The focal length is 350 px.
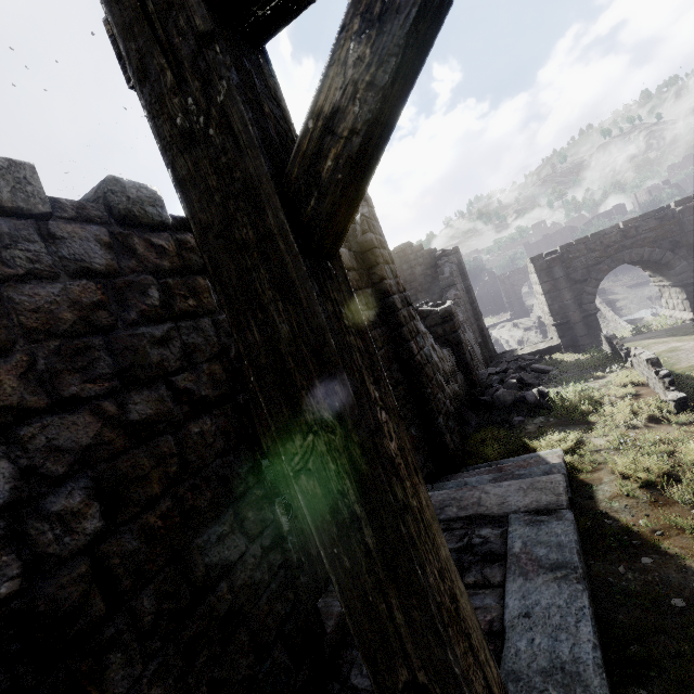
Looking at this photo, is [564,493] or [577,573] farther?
[564,493]

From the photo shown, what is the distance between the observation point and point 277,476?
3990 millimetres

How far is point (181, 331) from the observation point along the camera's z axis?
9.85ft

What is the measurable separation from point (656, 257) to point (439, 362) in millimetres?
14572

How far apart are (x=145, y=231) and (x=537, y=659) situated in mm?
4803

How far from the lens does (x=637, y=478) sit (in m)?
5.32

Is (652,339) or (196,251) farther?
(652,339)

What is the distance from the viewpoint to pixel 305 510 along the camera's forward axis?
38.7 inches

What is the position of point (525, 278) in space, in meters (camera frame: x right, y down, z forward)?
(23.73, -9.16, 46.16)

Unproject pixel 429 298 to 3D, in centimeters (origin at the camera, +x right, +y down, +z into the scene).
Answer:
(535, -311, 2238)

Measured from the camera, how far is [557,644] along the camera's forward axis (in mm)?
2873

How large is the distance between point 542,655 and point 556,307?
19.0 metres

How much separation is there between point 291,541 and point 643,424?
7.70 m

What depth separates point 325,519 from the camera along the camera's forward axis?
3.16 feet

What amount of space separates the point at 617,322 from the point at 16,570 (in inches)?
1272

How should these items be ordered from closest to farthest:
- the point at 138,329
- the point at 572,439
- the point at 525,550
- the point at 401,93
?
1. the point at 401,93
2. the point at 138,329
3. the point at 525,550
4. the point at 572,439

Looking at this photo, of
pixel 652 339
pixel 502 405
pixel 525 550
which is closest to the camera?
pixel 525 550

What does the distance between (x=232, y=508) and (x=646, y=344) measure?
16.1 m

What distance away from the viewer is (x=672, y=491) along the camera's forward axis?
194 inches

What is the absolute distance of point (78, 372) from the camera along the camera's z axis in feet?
7.36

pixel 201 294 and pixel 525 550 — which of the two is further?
pixel 525 550

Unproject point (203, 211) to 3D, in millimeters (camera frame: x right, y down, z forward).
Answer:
(-381, -358, 920)

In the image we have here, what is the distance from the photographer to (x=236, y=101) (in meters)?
0.82
